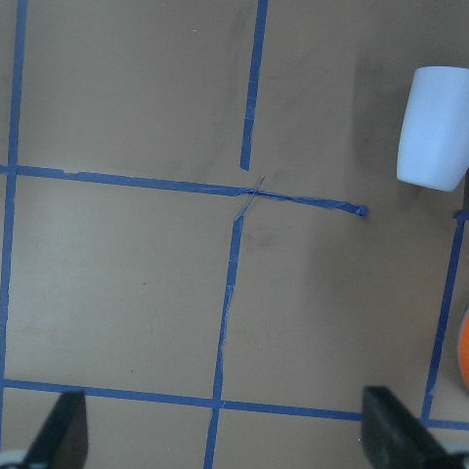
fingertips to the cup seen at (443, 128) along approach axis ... 10.6 in
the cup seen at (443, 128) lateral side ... right
